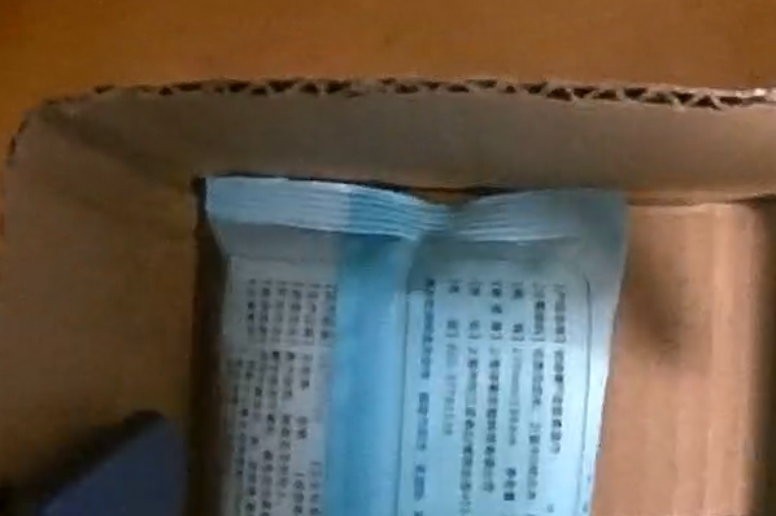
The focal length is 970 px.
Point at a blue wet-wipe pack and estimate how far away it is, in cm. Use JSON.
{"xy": [414, 357], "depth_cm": 15.6}
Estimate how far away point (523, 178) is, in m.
0.16
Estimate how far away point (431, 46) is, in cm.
19.0
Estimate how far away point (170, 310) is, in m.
0.16
